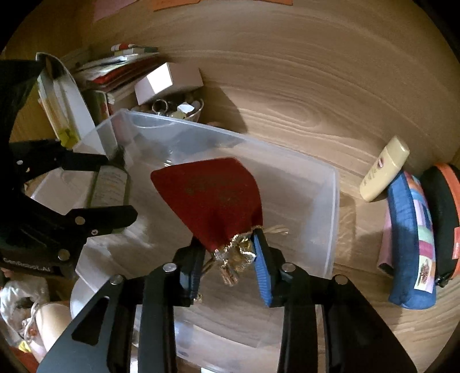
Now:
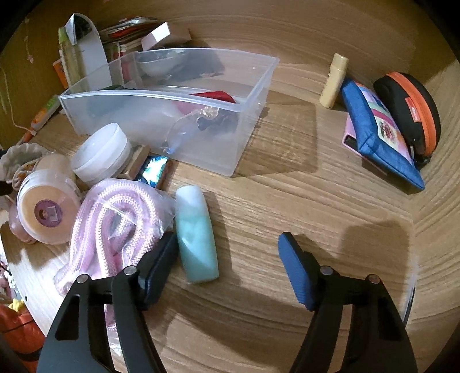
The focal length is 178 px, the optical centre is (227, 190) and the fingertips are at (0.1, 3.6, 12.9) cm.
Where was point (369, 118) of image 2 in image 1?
[412, 264]
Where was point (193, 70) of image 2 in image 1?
[206, 139]
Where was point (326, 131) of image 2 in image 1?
[362, 251]
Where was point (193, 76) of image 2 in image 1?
[206, 146]
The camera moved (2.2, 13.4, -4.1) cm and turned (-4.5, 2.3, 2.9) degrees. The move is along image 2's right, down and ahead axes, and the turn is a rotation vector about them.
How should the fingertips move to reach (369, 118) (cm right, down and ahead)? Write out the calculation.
Same point in image 1: (412, 264)
Lens distortion: too large to triangulate
Estimated depth: about 13.8 cm
Right of the camera: about 15.6 cm
Down from the camera: about -7.9 cm
From the fingertips = (right, down, depth) - fingertips = (15.6, -7.9, 13.8) - (0.1, 3.6, 12.9) = (15.5, -11.5, 0.9) cm
Between the fingers? no
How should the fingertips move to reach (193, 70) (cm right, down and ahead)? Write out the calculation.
Same point in image 1: (206, 139)
Lens distortion: too large to triangulate
Estimated depth: about 22.4 cm
Right of the camera: about -5.2 cm
Down from the camera: about -18.4 cm
From the fingertips = (right, down, depth) - fingertips = (-5.2, -18.4, 22.4) - (0.1, 3.6, 12.9) = (-5.3, -22.0, 9.5) cm
Between the fingers? no
